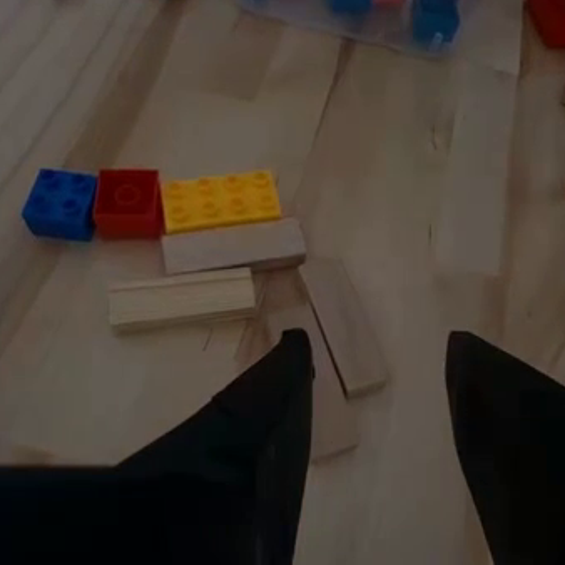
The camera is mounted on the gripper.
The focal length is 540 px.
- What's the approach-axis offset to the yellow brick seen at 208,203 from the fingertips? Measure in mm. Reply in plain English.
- Moving straight along its axis, the tool tip reaches the level of the yellow brick seen at 208,203 after 197 millimetres.
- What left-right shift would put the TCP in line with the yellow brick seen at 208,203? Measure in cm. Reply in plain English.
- The lateral offset of the yellow brick seen at 208,203 from the gripper fingertips is 8.2 centimetres left.
